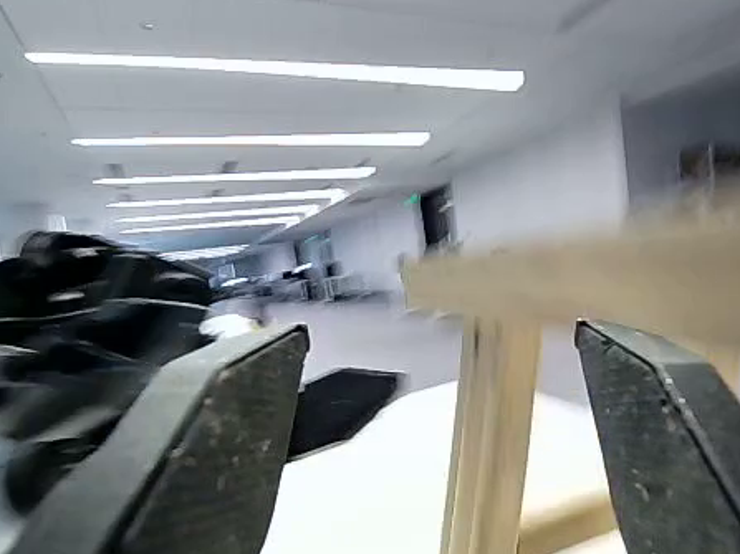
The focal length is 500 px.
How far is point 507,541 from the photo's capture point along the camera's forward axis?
169 millimetres

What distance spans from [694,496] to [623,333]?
34 mm

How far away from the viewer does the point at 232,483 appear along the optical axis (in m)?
0.071

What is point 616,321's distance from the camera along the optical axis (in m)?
0.111

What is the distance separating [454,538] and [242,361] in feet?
0.465

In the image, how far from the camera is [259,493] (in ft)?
0.259

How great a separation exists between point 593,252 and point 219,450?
95 millimetres

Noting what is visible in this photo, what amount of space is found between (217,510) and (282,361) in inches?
1.09

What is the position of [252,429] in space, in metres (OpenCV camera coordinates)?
(-0.017, 0.023, 0.076)

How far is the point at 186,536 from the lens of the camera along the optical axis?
0.061 metres

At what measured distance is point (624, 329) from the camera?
8.5 cm

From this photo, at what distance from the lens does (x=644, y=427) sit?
6.4cm

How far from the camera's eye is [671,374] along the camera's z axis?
0.215 ft

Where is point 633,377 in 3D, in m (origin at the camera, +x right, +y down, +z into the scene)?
(0.038, 0.015, 0.069)

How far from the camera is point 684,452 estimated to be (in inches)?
2.22

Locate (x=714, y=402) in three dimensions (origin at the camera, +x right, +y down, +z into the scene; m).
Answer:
(0.045, 0.016, 0.060)
